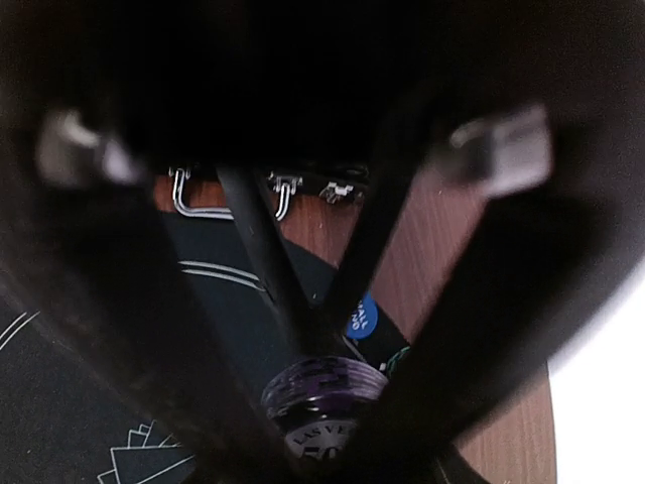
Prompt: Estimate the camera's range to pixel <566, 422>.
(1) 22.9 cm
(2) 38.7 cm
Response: 2

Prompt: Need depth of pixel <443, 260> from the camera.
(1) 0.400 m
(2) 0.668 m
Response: 1

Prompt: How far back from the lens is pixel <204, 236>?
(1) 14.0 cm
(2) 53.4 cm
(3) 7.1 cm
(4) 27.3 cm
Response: 4

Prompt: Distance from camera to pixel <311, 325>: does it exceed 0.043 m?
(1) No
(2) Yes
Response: 2

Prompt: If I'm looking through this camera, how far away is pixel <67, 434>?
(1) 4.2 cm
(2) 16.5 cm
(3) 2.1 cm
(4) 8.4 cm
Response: 2

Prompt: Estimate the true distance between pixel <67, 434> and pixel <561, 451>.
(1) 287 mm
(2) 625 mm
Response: 2

